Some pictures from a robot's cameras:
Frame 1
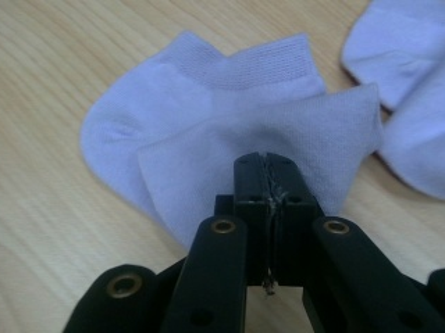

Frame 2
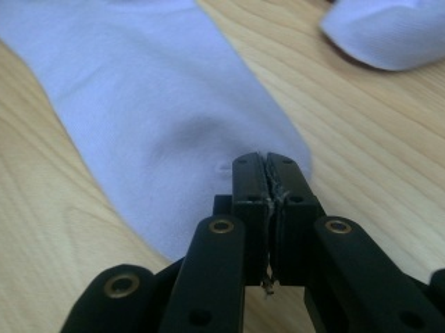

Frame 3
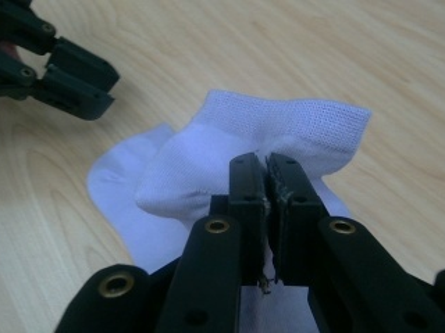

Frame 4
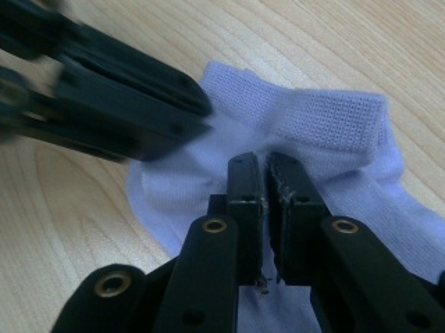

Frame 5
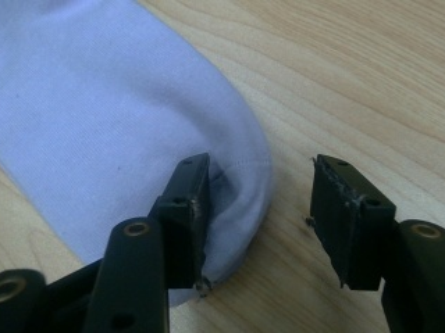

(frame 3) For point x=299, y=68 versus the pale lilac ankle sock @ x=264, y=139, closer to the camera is the pale lilac ankle sock @ x=264, y=139.
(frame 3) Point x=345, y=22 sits 0.296 m from the camera.
